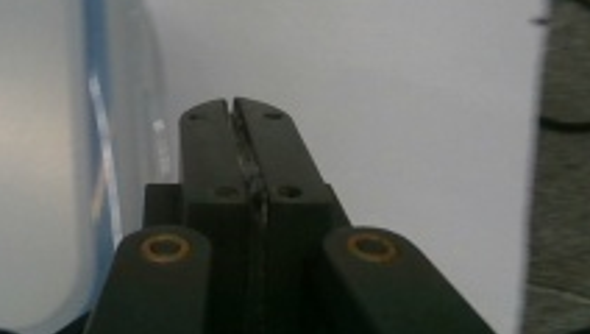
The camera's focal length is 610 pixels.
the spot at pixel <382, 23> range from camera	186 millimetres
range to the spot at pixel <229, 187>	86 millimetres
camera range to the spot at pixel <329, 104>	177 millimetres
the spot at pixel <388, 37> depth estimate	185 millimetres
